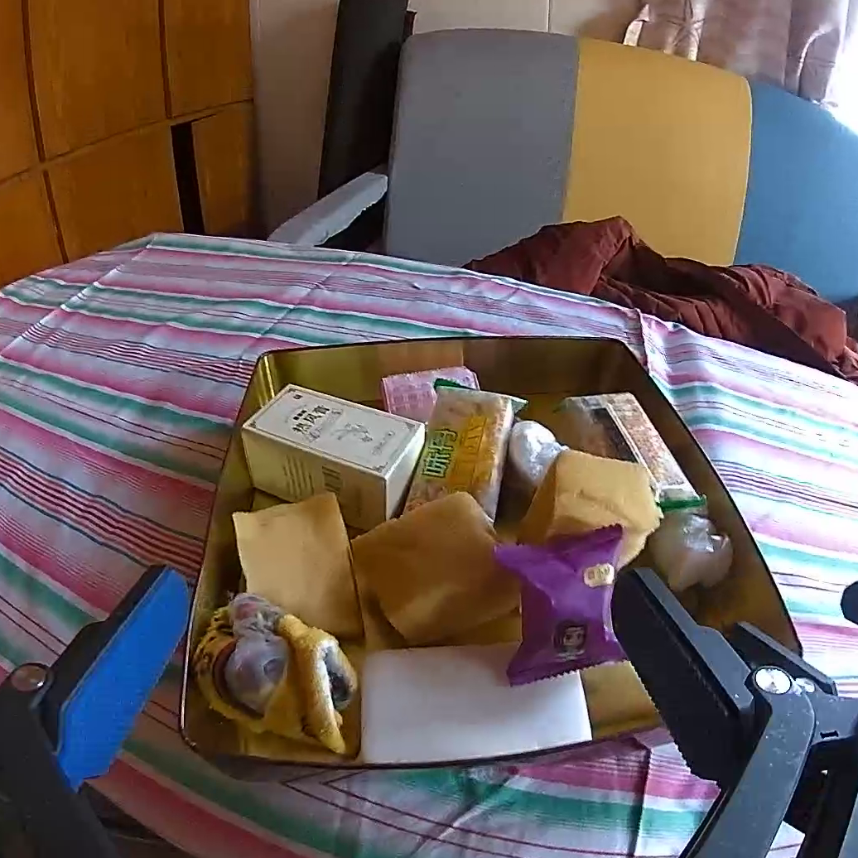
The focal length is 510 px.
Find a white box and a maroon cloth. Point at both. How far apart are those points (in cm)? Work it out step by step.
White box: pixel (332, 457), depth ≈ 27.2 cm
Maroon cloth: pixel (692, 287), depth ≈ 59.3 cm
Gap in the image plane ≈ 47.9 cm
Depth gap = 59.3 - 27.2 = 32.1 cm
Total distance = sqrt(gap in the image plane^2 + depth gap^2) = sqrt(47.9^2 + 32.1^2) = 57.7 cm
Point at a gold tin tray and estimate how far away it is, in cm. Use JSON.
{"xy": [218, 544], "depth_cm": 23.9}
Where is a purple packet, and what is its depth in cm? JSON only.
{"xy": [564, 614], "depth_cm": 18.6}
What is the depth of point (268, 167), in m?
1.37
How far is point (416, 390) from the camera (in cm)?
35.1
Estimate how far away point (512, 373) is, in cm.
38.4
